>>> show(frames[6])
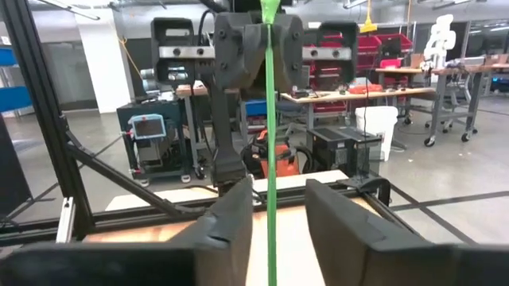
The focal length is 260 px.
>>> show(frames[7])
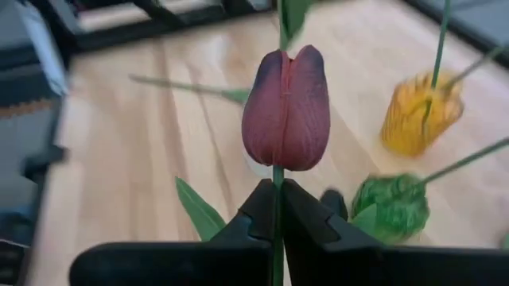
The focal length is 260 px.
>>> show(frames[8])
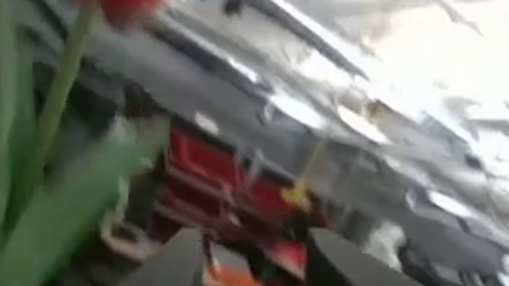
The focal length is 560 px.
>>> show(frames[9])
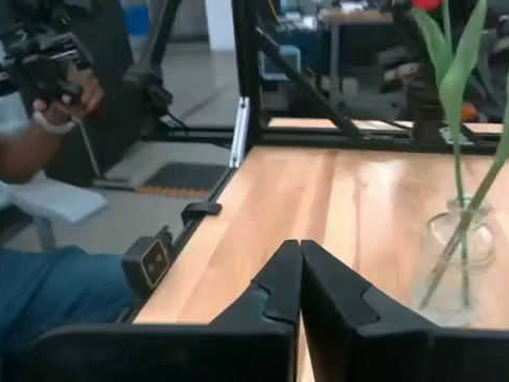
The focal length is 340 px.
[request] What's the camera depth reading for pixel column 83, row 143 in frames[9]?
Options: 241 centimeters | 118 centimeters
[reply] 241 centimeters
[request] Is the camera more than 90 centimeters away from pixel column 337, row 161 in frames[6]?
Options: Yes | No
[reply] Yes
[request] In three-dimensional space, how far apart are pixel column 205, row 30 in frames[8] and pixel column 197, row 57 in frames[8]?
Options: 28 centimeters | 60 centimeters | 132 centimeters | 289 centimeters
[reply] 28 centimeters
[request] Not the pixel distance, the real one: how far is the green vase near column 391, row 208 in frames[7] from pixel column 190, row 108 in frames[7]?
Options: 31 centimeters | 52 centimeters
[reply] 31 centimeters
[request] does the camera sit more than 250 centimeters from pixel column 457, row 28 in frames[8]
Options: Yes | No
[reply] Yes
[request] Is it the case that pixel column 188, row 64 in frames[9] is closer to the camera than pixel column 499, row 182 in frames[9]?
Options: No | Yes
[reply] No
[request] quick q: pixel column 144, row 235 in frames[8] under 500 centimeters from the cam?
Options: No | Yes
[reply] Yes
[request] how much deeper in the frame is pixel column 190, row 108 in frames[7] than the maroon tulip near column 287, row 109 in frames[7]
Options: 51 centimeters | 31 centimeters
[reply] 31 centimeters
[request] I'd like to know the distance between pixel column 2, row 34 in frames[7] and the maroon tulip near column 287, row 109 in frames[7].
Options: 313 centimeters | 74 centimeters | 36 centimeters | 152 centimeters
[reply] 74 centimeters
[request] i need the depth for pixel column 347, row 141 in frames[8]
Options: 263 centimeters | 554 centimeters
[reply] 554 centimeters
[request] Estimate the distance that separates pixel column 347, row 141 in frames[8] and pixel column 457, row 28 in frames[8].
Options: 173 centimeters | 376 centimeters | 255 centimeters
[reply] 173 centimeters
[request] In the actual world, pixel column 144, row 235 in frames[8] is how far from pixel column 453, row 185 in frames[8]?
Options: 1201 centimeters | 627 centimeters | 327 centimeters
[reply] 327 centimeters
